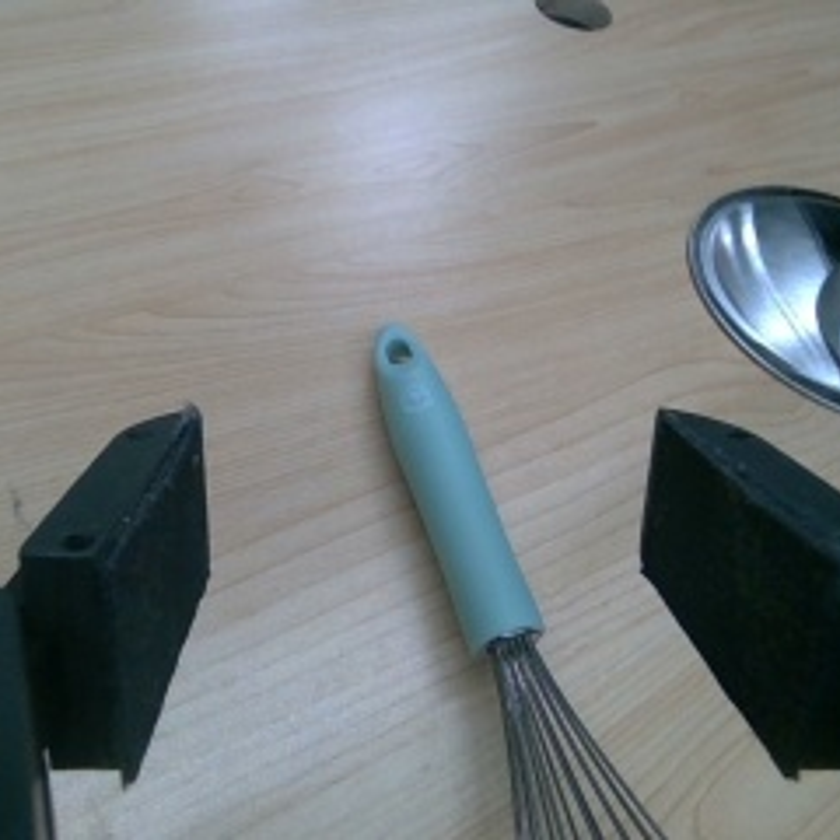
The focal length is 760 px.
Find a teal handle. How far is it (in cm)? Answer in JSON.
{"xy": [491, 600], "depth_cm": 21.1}
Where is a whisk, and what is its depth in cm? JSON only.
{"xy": [575, 799], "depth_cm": 20.2}
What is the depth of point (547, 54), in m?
0.431
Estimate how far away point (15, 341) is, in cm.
27.2
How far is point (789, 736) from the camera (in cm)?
7.5
